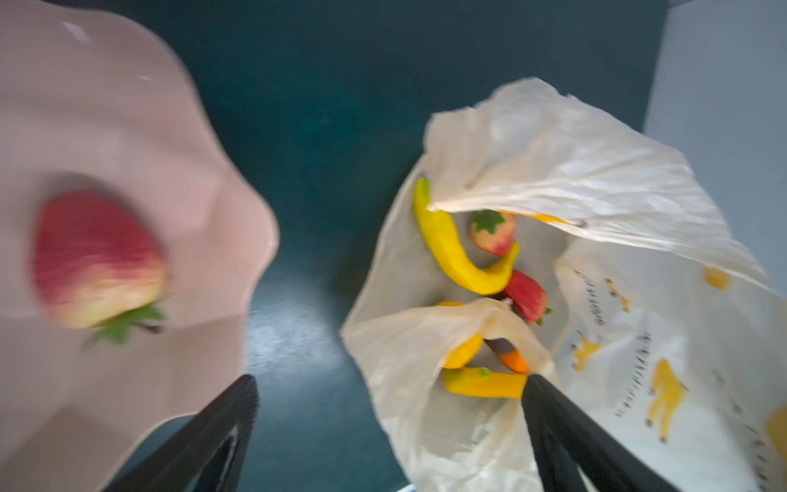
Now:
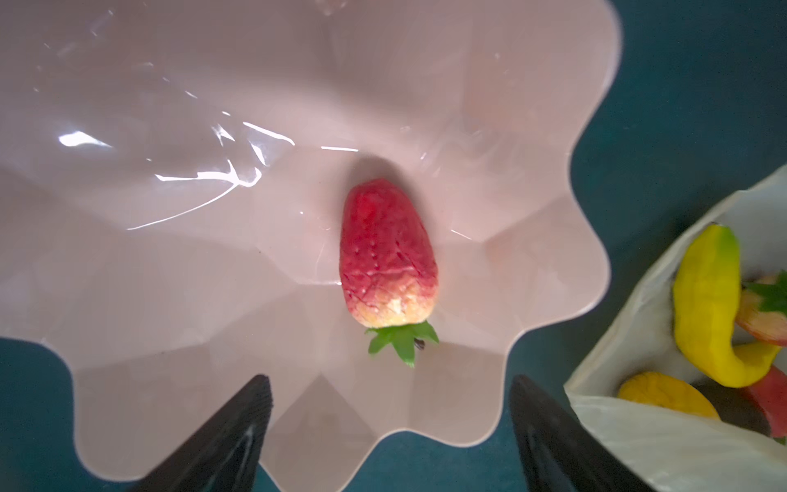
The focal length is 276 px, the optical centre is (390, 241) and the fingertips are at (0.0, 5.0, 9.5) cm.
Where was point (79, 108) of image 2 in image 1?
out of view
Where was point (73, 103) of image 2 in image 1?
out of view
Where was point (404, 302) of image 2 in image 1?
[97, 289]
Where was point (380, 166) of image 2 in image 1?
[80, 181]
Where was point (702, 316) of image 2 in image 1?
[438, 246]
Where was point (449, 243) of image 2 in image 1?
[179, 235]
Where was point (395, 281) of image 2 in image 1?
[78, 272]
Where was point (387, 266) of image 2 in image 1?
[66, 260]
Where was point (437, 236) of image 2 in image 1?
[166, 232]
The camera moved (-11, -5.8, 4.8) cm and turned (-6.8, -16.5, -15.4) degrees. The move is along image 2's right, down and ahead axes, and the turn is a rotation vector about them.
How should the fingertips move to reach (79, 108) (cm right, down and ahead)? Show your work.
Same point in image 1: out of view, so can't triangulate
Depth by eye ≈ 10.4 cm
Right of the camera ≈ -11.8 cm
Down from the camera ≈ -4.7 cm
From the fingertips = (right, down, depth) − fingertips = (-11.8, -4.7, 10.4) − (0.0, 5.0, 9.5) = (-11.8, -9.7, 0.9) cm
If I closed now, would that point be between the fingertips? no
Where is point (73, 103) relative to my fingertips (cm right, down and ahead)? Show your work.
Same point in image 1: out of view, so can't triangulate
Depth by eye ≈ 10.3 cm
Right of the camera ≈ -11.9 cm
Down from the camera ≈ -4.8 cm
From the fingertips = (right, down, depth) − fingertips = (-11.9, -4.8, 10.3) − (0.0, 5.0, 9.5) = (-11.9, -9.8, 0.8) cm
If I closed now, would that point be between the fingertips? no
